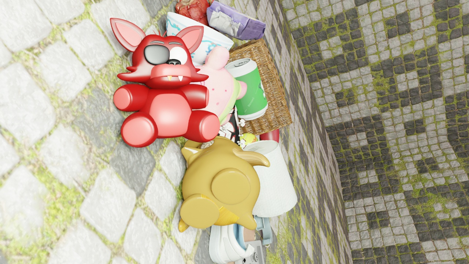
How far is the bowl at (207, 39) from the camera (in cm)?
69.5
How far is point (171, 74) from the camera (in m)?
0.474
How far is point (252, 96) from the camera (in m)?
0.801
